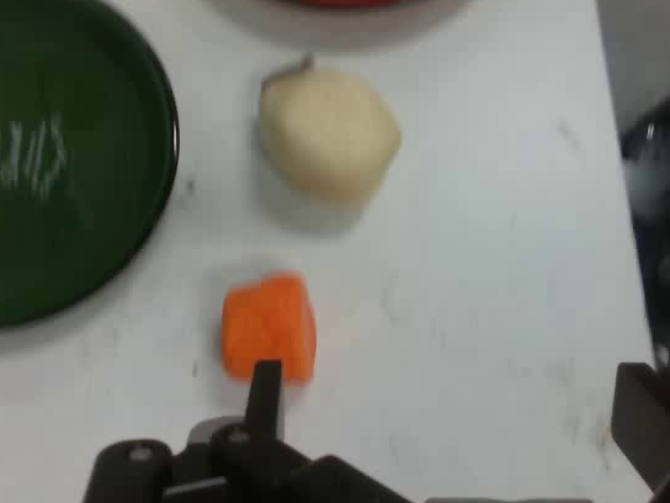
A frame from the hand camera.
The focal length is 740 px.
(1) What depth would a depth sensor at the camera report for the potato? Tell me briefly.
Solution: 423mm.
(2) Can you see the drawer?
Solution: No.
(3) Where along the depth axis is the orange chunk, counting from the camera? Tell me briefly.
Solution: 408mm, roughly.
